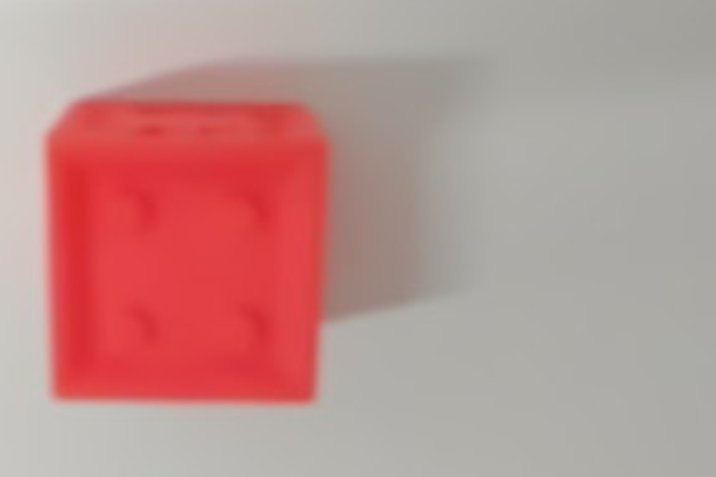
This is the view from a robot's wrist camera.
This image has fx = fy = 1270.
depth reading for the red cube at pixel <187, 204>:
9.7 inches
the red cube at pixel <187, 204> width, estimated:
2.1 inches
